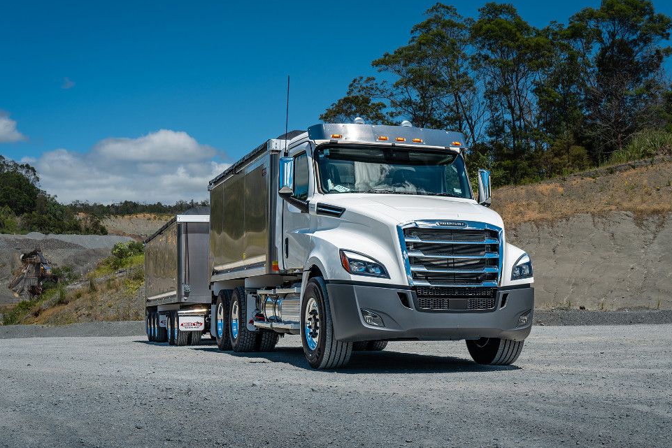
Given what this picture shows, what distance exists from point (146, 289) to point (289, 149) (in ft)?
55.3

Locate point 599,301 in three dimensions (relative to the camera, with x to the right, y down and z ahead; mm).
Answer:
(11612, 3420, 34954)

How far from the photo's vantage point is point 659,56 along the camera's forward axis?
58899 millimetres

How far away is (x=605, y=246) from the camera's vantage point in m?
38.0

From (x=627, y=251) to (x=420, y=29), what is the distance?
26.2 metres

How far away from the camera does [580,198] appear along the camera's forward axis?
4494 cm

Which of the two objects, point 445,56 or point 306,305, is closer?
point 306,305

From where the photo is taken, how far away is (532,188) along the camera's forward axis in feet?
156

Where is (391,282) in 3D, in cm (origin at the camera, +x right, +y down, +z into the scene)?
(71, 75, 1009)

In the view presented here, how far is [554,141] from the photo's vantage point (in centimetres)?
5761

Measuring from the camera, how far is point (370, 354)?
14800mm

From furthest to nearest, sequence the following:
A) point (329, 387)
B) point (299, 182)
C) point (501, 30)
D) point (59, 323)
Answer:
point (501, 30)
point (59, 323)
point (299, 182)
point (329, 387)

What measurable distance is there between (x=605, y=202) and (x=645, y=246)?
6.08 meters

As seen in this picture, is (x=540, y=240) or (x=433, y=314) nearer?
(x=433, y=314)

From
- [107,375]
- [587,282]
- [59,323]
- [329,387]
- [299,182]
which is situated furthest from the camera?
[59,323]

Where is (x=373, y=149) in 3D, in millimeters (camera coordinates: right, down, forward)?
(560, -1121, 11996)

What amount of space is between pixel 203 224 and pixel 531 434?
54.2 feet

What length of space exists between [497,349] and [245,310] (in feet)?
18.9

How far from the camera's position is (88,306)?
52543 mm

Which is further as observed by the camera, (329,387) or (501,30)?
(501,30)

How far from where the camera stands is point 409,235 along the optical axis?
33.4ft

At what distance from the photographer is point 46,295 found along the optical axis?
6159 cm

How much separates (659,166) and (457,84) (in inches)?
634
